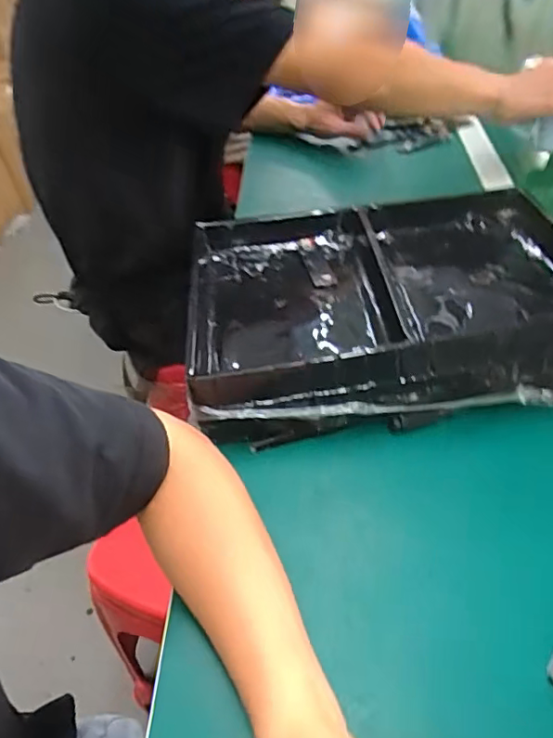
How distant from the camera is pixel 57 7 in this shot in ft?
2.59

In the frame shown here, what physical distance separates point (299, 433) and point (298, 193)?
1.998ft

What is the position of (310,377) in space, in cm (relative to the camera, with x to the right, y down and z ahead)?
(2.9, 1.4, 44.6)

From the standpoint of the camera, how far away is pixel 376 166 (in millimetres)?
972

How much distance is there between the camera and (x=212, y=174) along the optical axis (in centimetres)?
77.6

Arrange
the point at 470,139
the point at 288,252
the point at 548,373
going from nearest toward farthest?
1. the point at 548,373
2. the point at 288,252
3. the point at 470,139

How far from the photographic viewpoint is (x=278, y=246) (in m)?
0.66

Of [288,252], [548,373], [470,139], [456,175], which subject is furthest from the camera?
[470,139]

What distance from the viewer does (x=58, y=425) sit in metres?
0.30

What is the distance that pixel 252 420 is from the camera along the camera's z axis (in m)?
0.46

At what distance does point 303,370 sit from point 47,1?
2.042 feet

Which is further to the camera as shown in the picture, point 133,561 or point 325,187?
point 325,187

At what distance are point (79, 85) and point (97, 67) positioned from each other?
0.04 meters

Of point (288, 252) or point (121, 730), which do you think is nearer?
point (121, 730)

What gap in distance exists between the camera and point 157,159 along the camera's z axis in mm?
817

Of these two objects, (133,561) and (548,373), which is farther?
(133,561)

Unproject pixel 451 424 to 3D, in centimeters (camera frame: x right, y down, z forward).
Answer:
(15.3, 5.4, 46.1)

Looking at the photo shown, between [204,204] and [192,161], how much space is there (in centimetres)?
5.3

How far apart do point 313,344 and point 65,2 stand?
0.55m

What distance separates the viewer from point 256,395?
45.5 centimetres

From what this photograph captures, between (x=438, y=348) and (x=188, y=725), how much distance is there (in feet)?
1.08

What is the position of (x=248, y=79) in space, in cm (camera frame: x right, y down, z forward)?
(-2.8, -31.8, 73.8)

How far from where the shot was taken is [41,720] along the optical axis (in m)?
0.42
